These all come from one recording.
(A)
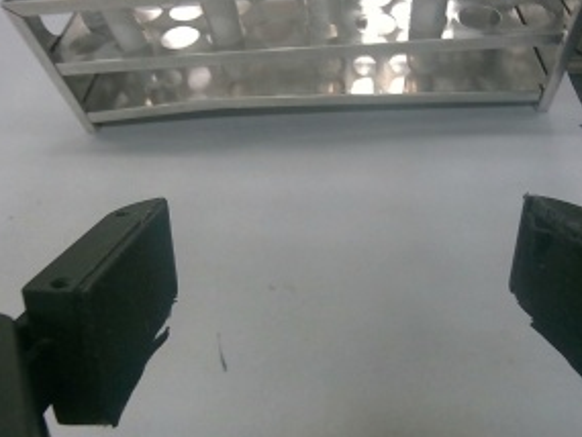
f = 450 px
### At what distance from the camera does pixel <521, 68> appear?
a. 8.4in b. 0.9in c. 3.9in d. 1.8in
a

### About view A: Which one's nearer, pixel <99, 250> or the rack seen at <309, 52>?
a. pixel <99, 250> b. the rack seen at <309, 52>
a

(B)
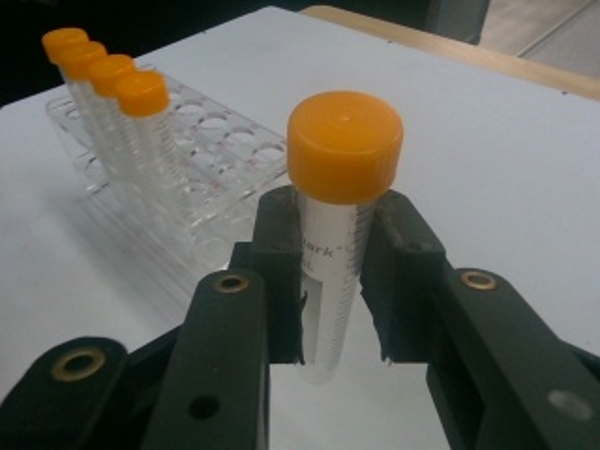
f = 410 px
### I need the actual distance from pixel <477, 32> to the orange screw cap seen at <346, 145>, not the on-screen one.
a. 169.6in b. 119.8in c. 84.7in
c

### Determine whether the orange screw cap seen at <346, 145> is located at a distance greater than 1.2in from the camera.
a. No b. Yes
b

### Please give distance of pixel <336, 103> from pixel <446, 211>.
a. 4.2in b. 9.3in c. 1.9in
b

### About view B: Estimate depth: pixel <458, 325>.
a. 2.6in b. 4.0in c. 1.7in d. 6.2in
a

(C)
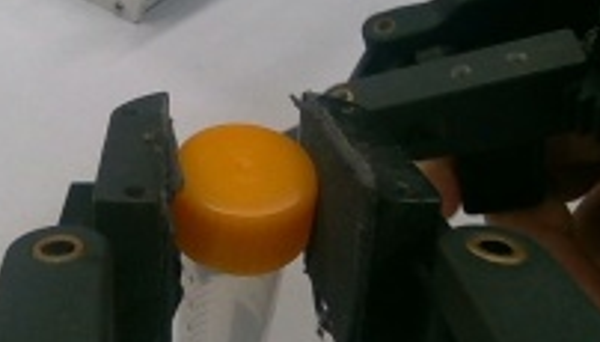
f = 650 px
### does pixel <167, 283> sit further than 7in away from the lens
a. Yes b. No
b

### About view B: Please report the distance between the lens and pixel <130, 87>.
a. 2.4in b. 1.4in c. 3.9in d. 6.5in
d

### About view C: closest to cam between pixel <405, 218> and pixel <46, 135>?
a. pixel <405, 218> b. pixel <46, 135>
a

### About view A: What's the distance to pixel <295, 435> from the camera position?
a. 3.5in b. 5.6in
b

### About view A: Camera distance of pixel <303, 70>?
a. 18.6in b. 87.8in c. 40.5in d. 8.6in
d

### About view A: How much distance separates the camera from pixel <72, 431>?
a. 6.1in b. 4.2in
a

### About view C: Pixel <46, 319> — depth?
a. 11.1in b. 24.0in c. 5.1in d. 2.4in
d

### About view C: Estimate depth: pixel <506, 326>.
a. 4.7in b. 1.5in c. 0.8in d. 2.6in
d

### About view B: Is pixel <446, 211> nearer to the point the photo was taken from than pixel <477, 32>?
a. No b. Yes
b

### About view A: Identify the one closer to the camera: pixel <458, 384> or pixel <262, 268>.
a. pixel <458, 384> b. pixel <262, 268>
a

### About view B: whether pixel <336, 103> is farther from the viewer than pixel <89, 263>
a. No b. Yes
a

